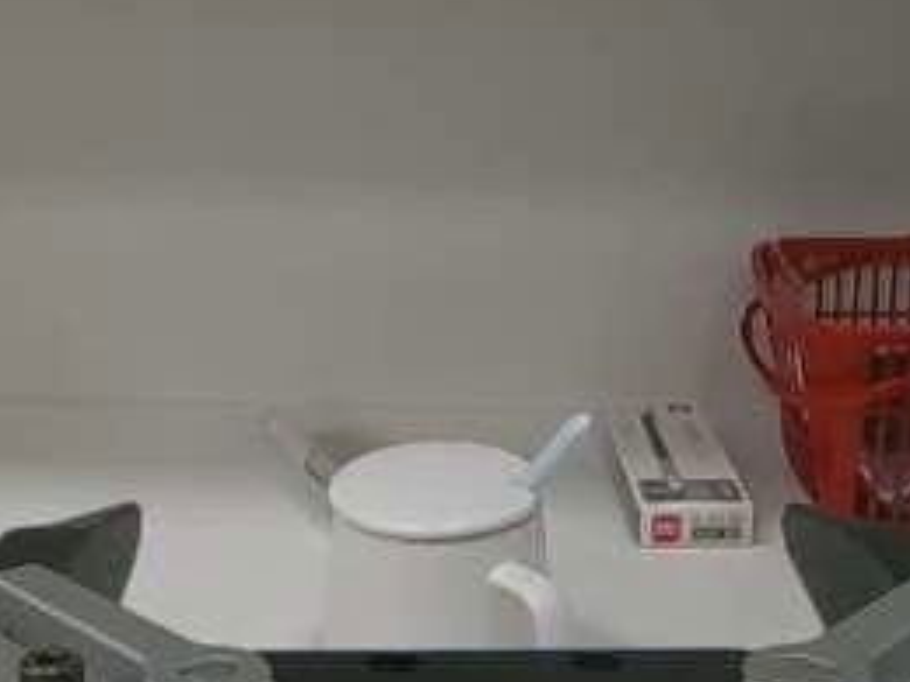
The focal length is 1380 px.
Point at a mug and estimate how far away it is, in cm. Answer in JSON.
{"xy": [439, 526], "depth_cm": 50.6}
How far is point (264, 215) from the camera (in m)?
0.859
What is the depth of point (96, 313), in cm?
88.4
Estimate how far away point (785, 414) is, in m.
0.759
